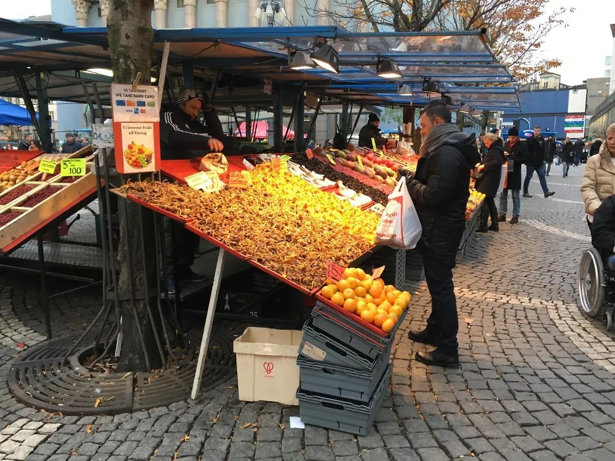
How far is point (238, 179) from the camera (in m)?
4.492
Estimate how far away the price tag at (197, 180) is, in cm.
403.5
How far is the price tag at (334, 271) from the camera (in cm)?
335.9
